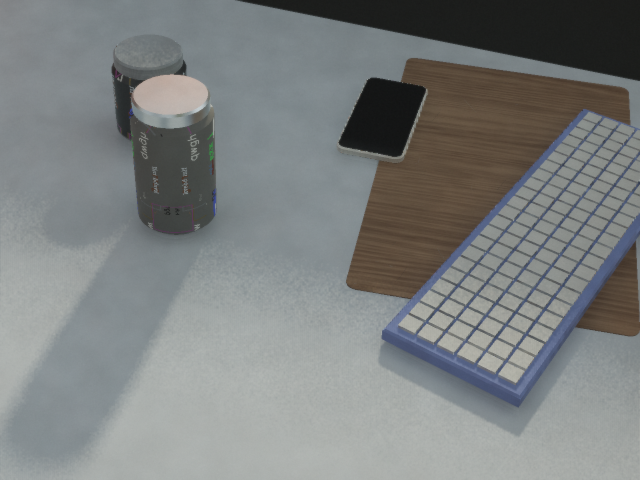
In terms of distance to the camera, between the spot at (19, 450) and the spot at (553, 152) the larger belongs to the spot at (553, 152).
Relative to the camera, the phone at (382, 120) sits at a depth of 1.138 metres.
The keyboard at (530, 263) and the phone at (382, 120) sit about 0.270 metres from each other.
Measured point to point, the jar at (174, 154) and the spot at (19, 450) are 0.288 metres apart.
